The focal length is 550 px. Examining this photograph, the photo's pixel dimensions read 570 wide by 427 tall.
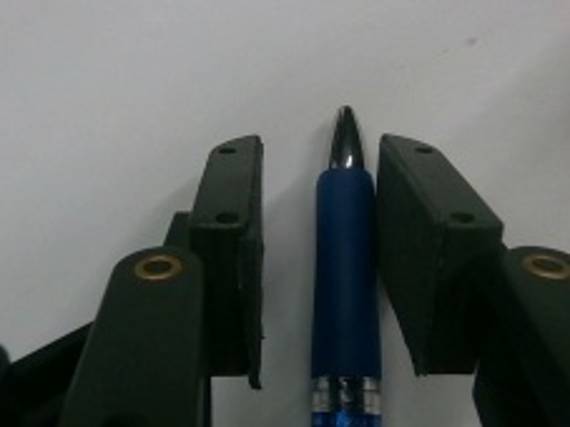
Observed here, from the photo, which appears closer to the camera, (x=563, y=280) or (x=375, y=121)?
(x=563, y=280)

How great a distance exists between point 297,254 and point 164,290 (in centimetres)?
4.5

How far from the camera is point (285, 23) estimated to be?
0.439ft

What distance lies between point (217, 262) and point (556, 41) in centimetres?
10.4

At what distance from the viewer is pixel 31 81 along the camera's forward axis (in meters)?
0.13

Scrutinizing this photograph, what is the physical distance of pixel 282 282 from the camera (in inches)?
4.23

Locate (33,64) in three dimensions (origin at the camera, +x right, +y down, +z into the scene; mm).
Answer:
(-60, -36, 129)

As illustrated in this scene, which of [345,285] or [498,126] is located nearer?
[345,285]

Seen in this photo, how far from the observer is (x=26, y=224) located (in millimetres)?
112

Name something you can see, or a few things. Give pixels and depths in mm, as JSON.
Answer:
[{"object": "pen", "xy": [345, 285], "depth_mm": 93}]

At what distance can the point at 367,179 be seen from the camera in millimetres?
100

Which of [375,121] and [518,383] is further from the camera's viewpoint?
[375,121]

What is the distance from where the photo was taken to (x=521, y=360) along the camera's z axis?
0.06 metres

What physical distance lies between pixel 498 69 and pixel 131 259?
98 mm

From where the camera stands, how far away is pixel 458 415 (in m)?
0.10

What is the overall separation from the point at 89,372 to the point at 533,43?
0.405 ft

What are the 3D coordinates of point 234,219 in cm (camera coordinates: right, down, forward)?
(-0.7, 0.1, 7.8)

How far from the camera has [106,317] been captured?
0.06 meters
